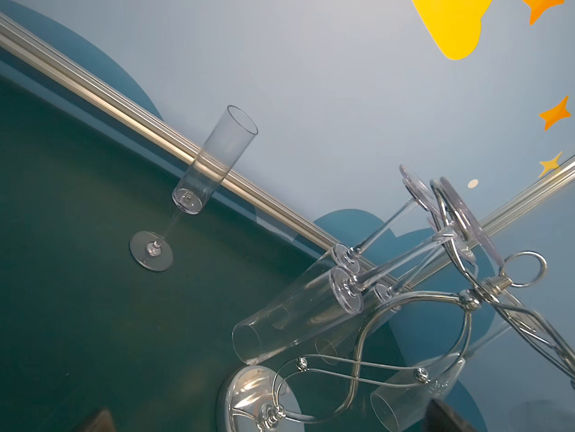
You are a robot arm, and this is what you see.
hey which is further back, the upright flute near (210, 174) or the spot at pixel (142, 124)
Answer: The spot at pixel (142, 124), it's more distant.
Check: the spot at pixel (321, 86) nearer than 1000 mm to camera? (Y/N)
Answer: Y
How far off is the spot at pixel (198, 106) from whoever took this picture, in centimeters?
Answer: About 56.9 cm from the camera.
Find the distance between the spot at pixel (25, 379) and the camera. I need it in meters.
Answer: Estimated at 0.258 m.
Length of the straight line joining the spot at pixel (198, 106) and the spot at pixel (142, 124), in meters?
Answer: Around 0.104 m.
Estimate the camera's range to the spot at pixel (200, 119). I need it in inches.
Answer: Estimated at 23.0 in.
